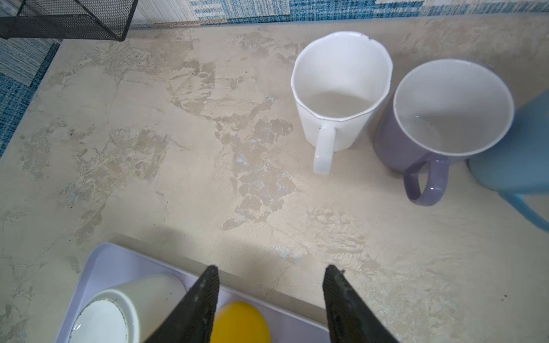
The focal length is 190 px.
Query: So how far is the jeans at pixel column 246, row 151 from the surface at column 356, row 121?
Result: I can't see the jeans here.
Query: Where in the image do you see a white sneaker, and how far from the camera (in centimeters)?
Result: I don't see the white sneaker anywhere in the frame.
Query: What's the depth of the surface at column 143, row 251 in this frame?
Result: The distance between the camera and the surface at column 143, row 251 comes out to 29.1 cm.
